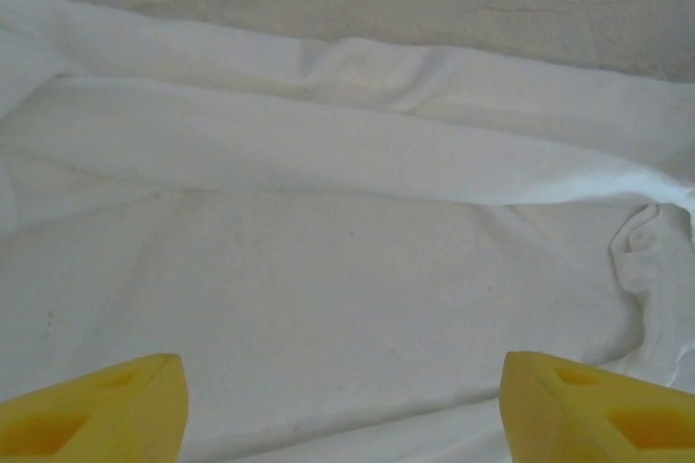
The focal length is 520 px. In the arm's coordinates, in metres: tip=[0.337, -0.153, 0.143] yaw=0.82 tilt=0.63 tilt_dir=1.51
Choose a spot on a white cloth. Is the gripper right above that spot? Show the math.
White cloth: pixel (568, 211)
Where the gripper would land: (186, 257)
Offset right in the image: about 0.215 m
Offset up in the image: about 0.002 m
Image right, in the arm's axes = (cos(yaw), sin(yaw)) = (cos(0.82), sin(0.82)) = (0.682, 0.731)
Image up, in the arm's axes = (-sin(yaw), cos(yaw)) = (-0.731, 0.682)
Move = offset right * image right + offset up * image up = 0.215 * (0.682, 0.731) + 0.002 * (-0.731, 0.682) = (0.145, 0.159) m
Goal = tip + move = (0.337, -0.153) + (0.145, 0.159) = (0.482, 0.006) m
Distance to move = sqrt(0.145^2 + 0.159^2) = 0.215 m
Lined up (within 0.02 m)? 0.215 >= 0.02, so no
